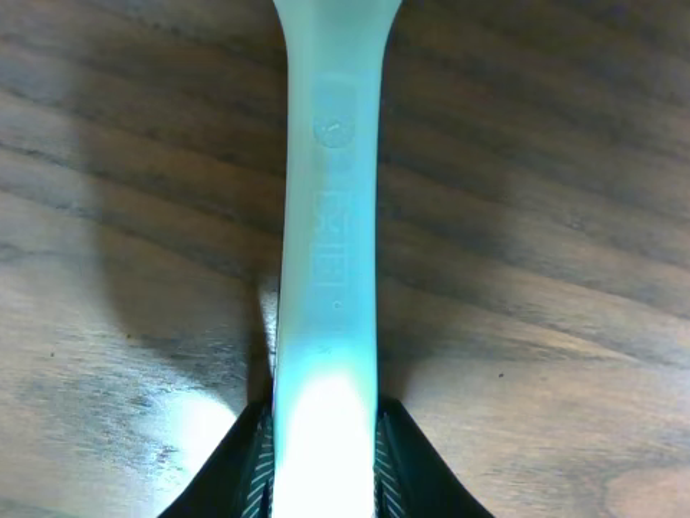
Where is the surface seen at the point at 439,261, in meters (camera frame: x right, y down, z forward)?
(0.016, 0.000, 0.082)

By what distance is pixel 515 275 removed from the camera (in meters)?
0.086

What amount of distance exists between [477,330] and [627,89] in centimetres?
4.6

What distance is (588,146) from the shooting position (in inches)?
2.97

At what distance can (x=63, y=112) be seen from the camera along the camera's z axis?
62mm

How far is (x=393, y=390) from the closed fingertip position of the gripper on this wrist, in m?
0.019

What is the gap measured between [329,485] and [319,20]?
79 mm

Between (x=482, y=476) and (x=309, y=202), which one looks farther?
(x=482, y=476)

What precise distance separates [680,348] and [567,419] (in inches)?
1.05

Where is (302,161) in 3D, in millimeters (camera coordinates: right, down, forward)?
(-6, -14, 68)

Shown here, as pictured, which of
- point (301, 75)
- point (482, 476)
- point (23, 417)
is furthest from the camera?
point (482, 476)

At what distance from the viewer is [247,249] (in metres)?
0.076

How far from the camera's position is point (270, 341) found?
0.282 ft

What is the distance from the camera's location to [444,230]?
8.0 centimetres

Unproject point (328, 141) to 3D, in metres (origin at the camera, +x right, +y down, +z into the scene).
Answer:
(-0.002, -0.017, 0.067)

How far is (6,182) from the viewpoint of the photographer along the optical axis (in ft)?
0.216

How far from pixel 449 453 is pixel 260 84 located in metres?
0.088

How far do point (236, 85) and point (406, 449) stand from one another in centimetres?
5.9

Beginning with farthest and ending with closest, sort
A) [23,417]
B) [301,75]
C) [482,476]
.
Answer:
[482,476], [23,417], [301,75]

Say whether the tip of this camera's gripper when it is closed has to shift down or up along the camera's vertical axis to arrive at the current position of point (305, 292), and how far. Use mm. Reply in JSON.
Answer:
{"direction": "up", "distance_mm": 28}

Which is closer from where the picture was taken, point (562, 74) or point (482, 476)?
point (562, 74)

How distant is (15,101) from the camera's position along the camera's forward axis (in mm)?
61

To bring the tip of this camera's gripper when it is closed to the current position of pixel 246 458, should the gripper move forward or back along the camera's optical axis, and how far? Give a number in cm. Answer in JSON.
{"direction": "back", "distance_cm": 2.7}

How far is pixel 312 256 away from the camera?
7.4 cm

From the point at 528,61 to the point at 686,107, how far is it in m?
0.027

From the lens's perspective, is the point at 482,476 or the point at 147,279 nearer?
the point at 147,279

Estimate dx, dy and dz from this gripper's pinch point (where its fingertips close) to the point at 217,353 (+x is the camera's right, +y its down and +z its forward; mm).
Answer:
(-16, -16, -9)
